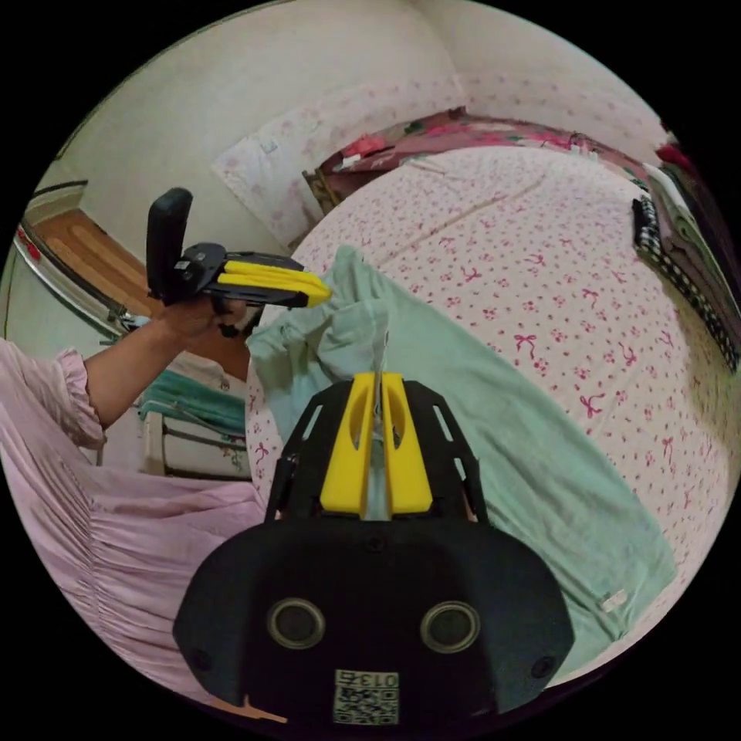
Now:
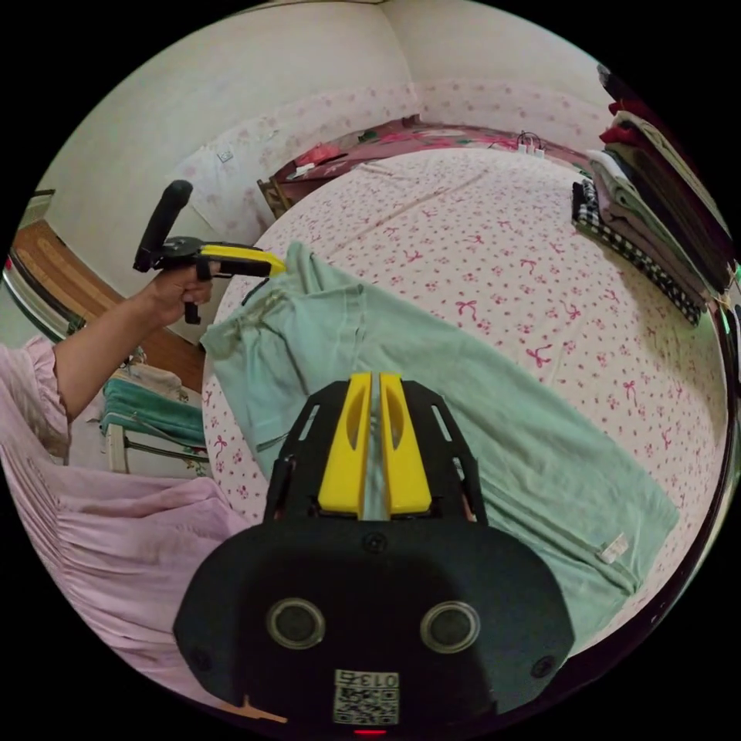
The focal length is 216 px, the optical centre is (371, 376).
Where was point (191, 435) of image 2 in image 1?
[230, 424]
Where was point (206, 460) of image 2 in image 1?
[244, 452]
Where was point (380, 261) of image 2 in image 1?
[436, 277]
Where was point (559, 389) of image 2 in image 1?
[604, 442]
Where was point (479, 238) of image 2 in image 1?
[541, 258]
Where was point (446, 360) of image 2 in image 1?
[499, 402]
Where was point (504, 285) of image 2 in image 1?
[565, 319]
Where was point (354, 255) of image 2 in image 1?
[407, 266]
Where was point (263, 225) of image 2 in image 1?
[310, 217]
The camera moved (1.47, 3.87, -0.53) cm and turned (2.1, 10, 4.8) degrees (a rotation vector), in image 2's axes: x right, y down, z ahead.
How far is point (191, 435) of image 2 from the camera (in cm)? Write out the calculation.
In image 1: (230, 424)
Lens distortion: too large to triangulate
Estimated depth ≈ 55.8 cm
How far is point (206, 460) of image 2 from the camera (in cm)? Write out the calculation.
In image 1: (244, 452)
Lens distortion: too large to triangulate
Estimated depth ≈ 58.1 cm
